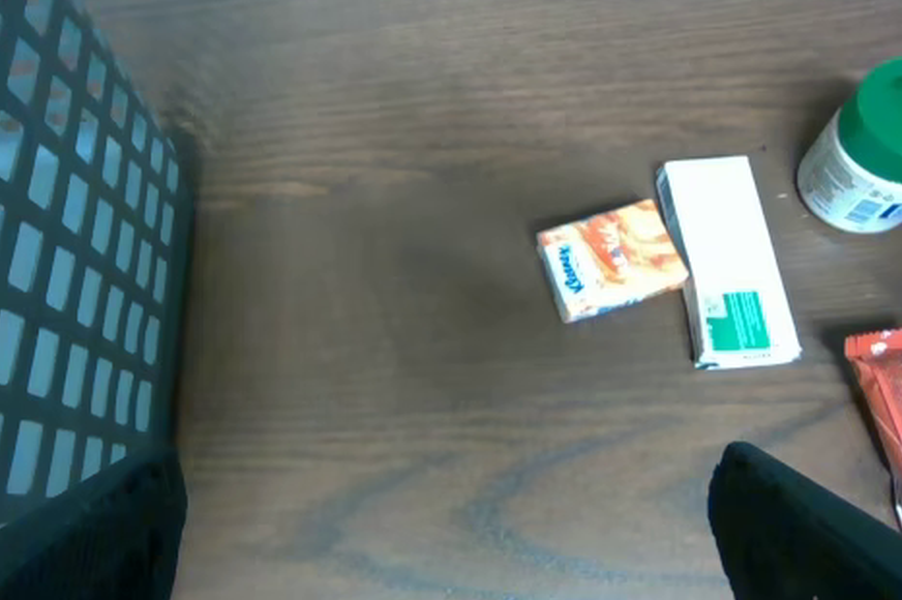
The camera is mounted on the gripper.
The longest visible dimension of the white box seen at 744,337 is 12 centimeters.
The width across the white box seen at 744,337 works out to 5 centimeters.
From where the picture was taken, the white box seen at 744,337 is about 34 centimeters away.
